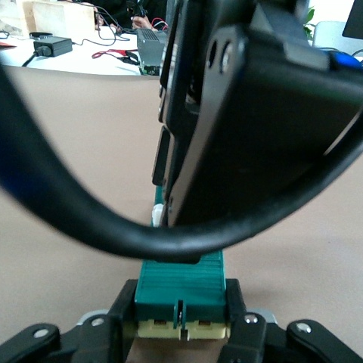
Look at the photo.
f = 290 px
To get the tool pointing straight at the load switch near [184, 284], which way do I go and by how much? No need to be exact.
Right by 0 cm, up by 2 cm.
